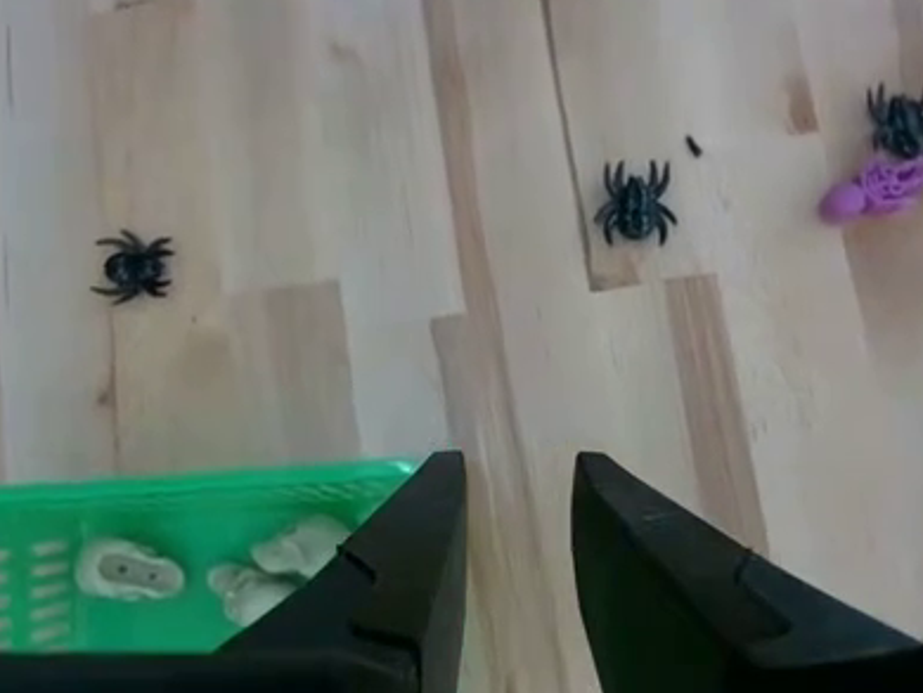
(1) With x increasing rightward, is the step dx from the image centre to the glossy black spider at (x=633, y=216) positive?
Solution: yes
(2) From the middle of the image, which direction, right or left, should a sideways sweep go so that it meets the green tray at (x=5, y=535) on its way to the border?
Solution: left
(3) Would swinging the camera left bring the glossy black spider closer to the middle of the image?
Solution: no
